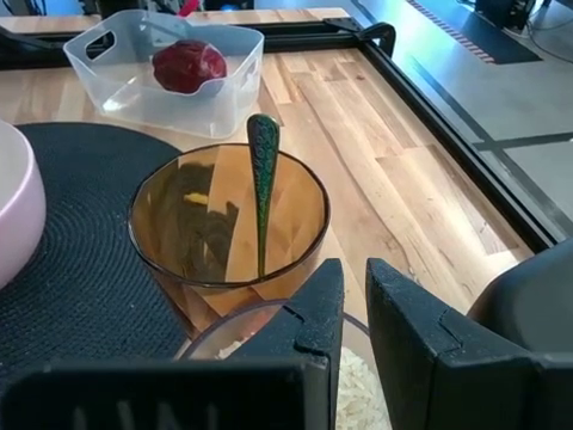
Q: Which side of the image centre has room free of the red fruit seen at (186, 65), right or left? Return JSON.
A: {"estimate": "right"}
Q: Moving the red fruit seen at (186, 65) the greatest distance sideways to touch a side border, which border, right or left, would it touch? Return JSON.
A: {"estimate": "right"}
